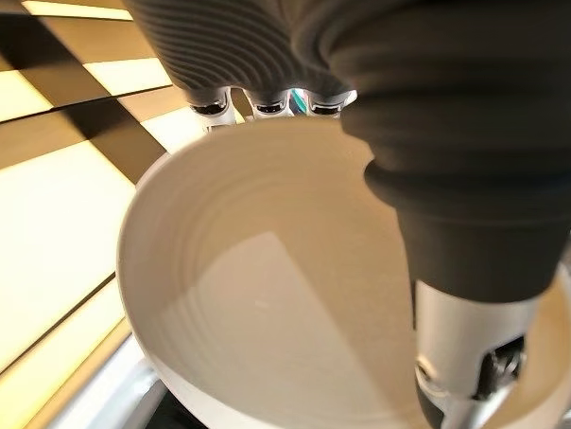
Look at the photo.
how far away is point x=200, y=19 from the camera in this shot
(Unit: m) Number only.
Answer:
0.07
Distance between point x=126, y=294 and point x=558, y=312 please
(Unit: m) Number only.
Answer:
0.19
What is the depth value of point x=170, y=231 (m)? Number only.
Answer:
0.16
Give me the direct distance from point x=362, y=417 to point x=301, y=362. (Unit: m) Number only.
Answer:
0.04
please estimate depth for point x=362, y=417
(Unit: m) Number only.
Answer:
0.15
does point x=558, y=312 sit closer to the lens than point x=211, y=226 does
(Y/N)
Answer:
Y.
